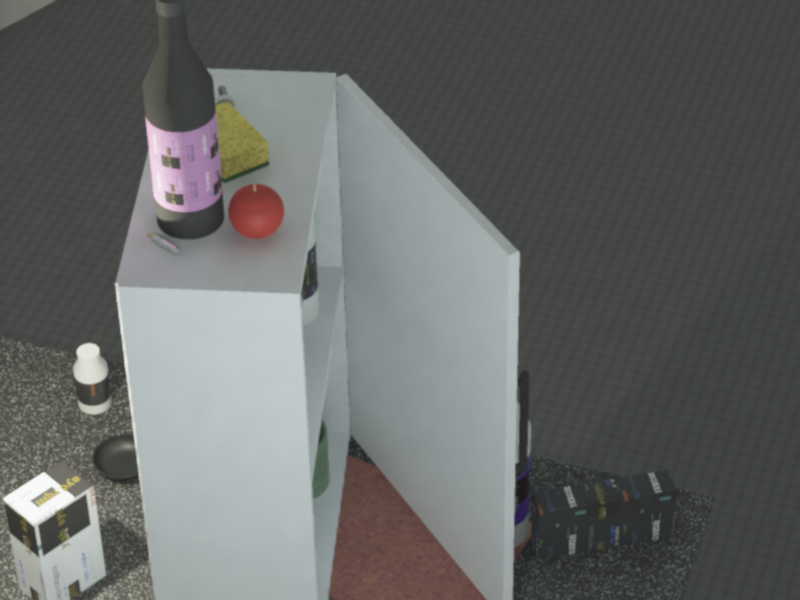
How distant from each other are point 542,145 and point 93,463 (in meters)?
2.166

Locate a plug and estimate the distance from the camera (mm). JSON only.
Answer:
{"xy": [165, 244], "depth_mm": 2723}

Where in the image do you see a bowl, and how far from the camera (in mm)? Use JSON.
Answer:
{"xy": [116, 458], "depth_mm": 3339}

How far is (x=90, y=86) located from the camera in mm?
5463

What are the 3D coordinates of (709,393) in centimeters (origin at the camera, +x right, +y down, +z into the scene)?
(58.9, 17.8, 469.9)

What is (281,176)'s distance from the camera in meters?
2.825

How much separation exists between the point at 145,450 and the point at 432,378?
38.9 centimetres

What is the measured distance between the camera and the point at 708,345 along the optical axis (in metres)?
4.800

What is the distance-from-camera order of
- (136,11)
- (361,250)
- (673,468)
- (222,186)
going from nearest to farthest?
(222,186) < (361,250) < (673,468) < (136,11)

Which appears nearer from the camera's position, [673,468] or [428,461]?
[428,461]

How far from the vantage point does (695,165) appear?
205.44 inches

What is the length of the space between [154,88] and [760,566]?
2.082 metres

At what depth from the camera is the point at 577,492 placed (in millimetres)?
3160

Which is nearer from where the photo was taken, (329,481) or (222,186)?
(222,186)

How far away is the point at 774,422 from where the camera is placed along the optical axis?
4.638 m

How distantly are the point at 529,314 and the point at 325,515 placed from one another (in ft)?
5.548

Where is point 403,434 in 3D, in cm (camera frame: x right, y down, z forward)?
(0.5, 17.4, 319.2)

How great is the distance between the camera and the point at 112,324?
15.991ft

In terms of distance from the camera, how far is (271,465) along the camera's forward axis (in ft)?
9.357
